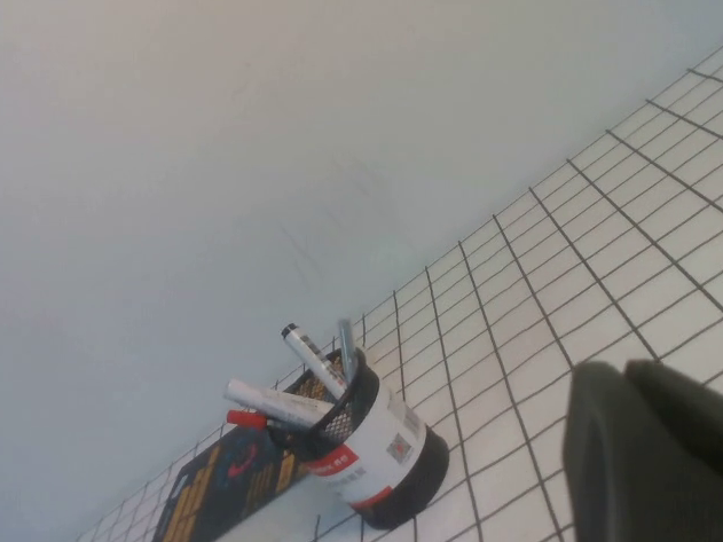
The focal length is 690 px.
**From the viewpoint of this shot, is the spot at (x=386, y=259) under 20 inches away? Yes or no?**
no

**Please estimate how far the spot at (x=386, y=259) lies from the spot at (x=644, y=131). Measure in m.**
0.297

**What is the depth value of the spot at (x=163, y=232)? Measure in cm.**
78.1

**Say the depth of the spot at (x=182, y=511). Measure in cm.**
67.7

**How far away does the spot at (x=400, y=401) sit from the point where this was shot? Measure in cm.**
48.7

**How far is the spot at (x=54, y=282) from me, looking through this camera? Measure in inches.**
31.9

